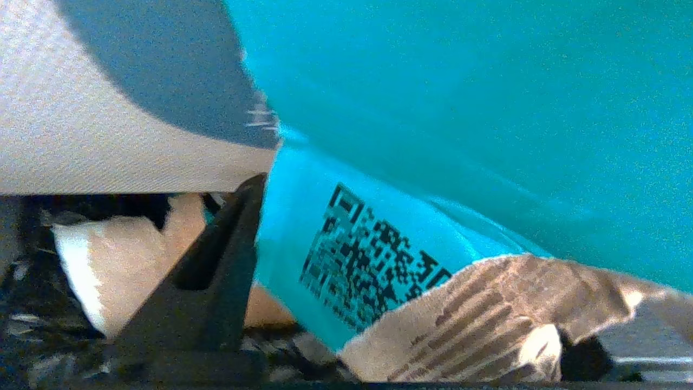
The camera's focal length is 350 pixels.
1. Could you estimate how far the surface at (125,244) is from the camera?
24.3 cm
